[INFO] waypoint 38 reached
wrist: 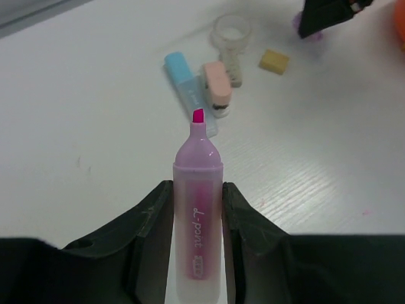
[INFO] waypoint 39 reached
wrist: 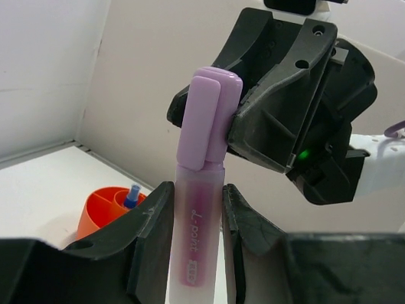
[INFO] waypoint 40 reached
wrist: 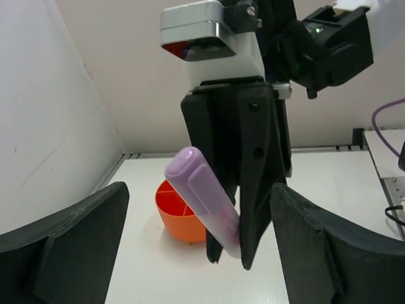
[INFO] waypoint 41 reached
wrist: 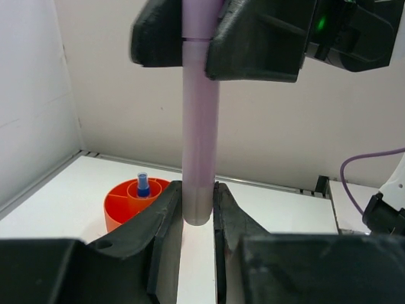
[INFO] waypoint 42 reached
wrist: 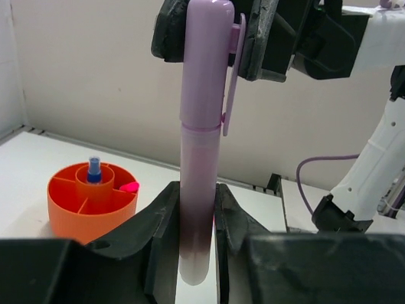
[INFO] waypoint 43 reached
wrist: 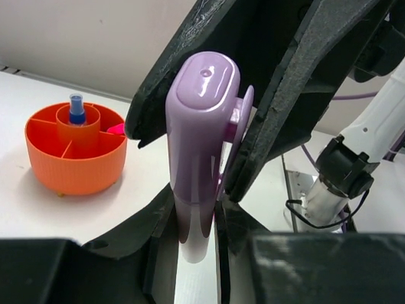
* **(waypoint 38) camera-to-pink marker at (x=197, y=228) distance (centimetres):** 14.8
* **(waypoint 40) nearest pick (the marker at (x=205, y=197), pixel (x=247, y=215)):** marker at (x=205, y=197)
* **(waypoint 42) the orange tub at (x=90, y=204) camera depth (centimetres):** 49.5
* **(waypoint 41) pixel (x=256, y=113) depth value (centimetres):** 79.2
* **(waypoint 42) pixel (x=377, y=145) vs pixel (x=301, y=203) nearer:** pixel (x=377, y=145)
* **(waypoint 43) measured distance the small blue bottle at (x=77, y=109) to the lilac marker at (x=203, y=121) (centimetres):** 39.8
